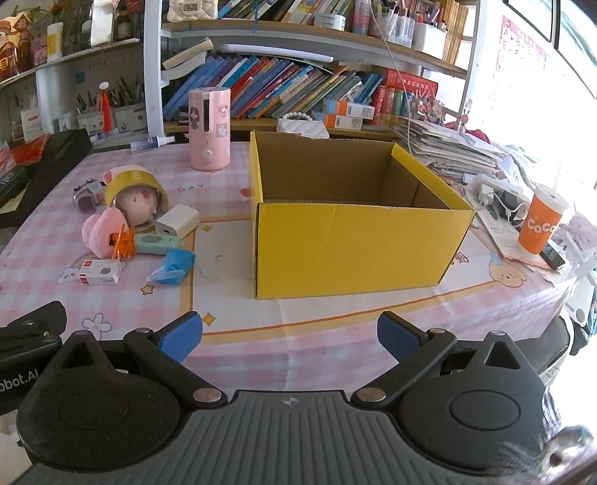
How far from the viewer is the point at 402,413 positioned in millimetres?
47

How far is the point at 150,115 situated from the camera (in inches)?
23.27

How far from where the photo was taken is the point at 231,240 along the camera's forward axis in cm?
36.4

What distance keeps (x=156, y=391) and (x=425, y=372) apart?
0.07 metres

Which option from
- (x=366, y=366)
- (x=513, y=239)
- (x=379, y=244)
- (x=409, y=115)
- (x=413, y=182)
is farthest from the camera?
(x=409, y=115)

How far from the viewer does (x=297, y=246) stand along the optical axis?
0.25 metres

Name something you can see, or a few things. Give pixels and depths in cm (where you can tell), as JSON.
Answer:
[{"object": "orange paper cup", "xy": [539, 224]}, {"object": "bookshelf", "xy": [299, 75], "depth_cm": 67.1}, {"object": "open yellow cardboard box", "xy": [351, 246], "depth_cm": 25.9}]

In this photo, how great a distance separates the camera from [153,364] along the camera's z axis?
0.213 feet

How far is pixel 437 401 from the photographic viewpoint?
48mm

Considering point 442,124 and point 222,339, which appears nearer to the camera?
point 222,339

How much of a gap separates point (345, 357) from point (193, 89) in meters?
0.52

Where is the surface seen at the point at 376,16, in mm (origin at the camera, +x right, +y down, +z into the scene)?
(242, -632, 539)

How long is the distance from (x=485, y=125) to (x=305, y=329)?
144.9 cm

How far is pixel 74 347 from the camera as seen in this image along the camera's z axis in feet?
0.22

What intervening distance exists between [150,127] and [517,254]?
2.891ft

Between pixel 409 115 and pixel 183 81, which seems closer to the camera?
pixel 183 81

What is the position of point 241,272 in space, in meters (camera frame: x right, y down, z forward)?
(-0.053, 0.029, 0.320)

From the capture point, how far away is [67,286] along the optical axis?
0.27 m
